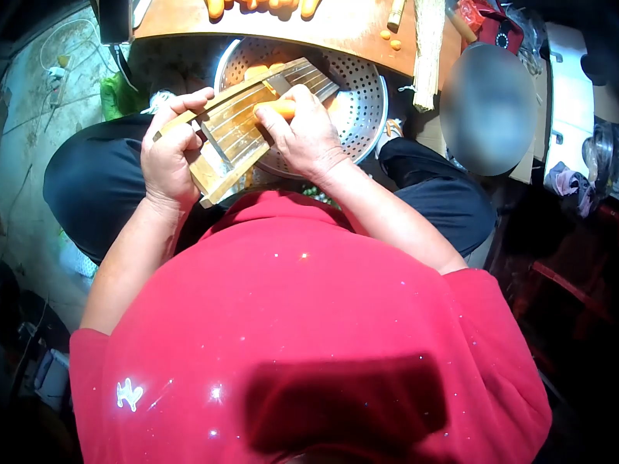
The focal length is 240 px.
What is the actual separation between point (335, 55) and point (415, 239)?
17.60 inches

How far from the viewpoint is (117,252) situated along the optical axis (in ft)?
0.627

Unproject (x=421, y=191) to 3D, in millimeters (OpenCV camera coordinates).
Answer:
(188, -67, 365)

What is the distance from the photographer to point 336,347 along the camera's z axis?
0.135m

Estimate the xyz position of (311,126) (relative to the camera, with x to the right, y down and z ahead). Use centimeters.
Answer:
(0.2, -11.6, 24.6)

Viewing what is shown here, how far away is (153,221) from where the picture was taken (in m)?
0.200

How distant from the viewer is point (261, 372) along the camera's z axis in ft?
0.405

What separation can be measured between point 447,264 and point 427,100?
34.1 cm

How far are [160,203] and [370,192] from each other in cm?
22.9

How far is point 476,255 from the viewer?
115.0 centimetres

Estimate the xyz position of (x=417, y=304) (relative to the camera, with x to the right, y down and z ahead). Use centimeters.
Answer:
(7.9, 5.4, 15.7)

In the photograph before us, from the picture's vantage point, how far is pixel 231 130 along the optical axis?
0.814 feet

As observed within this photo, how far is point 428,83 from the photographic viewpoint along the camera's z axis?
0.365m

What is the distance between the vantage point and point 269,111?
25.3 cm

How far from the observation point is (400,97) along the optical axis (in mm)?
605

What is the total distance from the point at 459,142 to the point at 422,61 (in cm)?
45.1

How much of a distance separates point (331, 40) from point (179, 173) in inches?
14.33

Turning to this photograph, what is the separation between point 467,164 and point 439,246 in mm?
625
